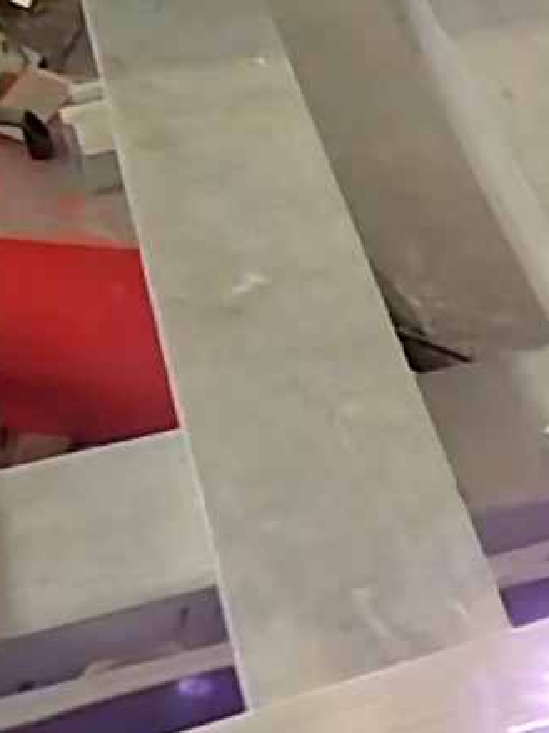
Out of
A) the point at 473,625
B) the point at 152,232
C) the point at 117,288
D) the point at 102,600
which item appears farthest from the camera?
the point at 117,288

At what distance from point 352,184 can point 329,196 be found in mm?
924

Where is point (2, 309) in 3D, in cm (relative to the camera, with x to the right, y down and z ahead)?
(-30.7, -6.5, 137.5)

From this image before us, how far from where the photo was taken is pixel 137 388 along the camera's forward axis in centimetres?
142.7

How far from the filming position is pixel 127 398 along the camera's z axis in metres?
1.427

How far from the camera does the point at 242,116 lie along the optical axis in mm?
745

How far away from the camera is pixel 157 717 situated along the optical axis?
0.656 m

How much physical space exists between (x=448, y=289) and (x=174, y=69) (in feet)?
2.702

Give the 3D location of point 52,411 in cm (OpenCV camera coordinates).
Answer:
(-26.1, 5.3, 142.9)

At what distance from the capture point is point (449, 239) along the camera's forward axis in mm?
1563

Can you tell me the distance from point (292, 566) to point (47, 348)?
903 mm

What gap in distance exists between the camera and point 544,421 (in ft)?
2.146

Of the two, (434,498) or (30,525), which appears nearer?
(434,498)

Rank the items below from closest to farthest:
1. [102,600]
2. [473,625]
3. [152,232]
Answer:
[473,625] < [102,600] < [152,232]

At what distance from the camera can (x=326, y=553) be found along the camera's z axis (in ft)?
1.788

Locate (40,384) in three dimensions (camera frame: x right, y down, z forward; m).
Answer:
(-0.270, 0.021, 1.408)

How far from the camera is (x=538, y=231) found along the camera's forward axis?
690 millimetres

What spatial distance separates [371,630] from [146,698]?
190 millimetres

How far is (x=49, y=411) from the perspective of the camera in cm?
142.9

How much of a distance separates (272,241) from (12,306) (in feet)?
2.524

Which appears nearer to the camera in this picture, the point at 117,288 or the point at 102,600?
the point at 102,600

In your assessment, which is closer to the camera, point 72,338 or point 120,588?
point 120,588

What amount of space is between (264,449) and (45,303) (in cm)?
85.4
